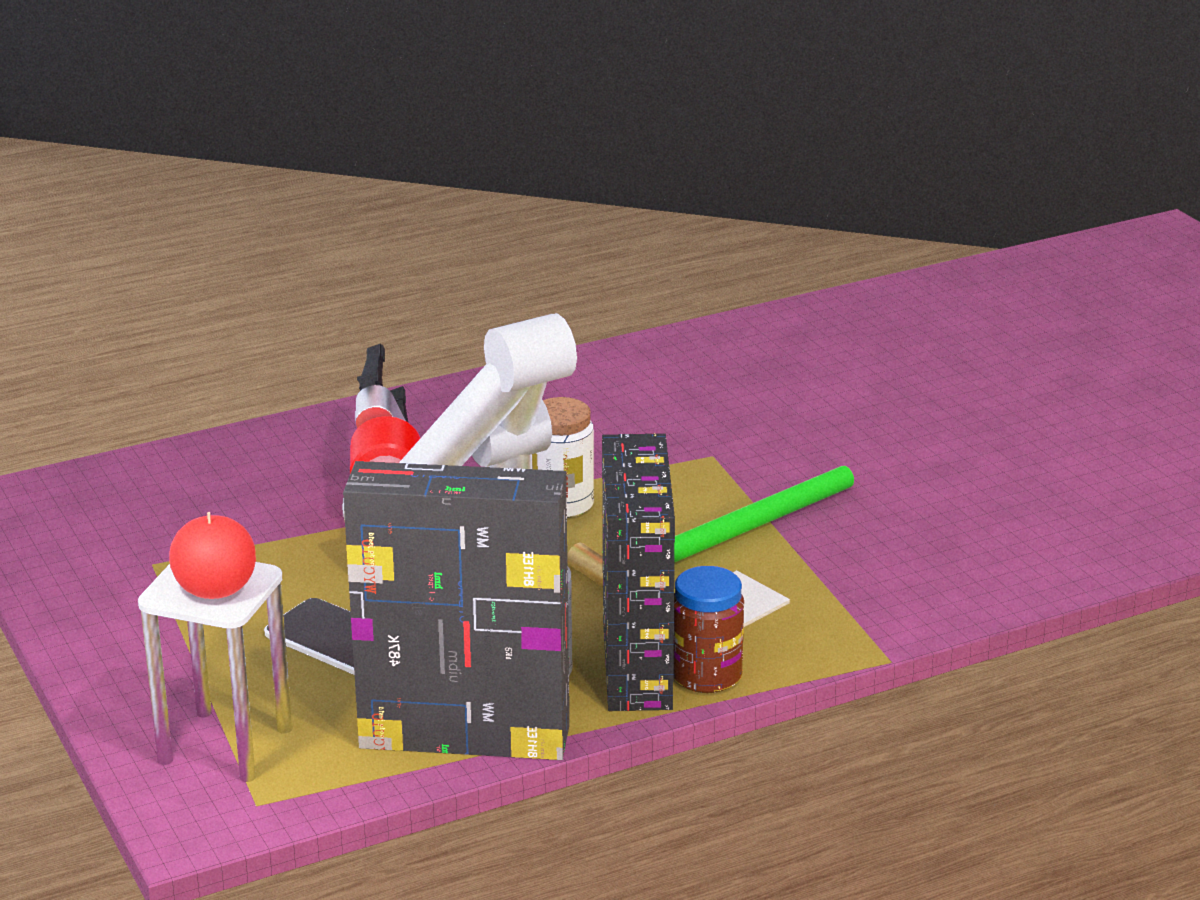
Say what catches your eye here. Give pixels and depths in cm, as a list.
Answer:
- box (638, 571): 229.7 cm
- hammer (731, 521): 263.0 cm

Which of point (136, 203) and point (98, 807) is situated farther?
point (136, 203)

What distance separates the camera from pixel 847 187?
5.425 meters

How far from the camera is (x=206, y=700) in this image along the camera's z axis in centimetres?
235.9

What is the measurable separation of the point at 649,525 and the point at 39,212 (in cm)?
360.3

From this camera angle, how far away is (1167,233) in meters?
3.320

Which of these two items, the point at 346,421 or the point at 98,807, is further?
the point at 346,421

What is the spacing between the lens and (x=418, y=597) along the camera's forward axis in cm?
223.4

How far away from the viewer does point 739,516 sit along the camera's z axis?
263.7 cm

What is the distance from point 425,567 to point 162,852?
33.5cm

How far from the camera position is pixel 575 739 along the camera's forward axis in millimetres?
2333

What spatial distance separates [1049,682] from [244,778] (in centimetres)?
197.4

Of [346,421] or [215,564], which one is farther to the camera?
[346,421]

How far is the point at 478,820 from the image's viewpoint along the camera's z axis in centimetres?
366.1

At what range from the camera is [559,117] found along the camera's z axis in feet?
18.176

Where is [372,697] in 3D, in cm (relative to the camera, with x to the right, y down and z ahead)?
(-20.6, 22.4, 229.1)

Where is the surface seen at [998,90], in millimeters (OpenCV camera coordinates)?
(824, -744, 5227)

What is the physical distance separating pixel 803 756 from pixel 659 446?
1.503 metres
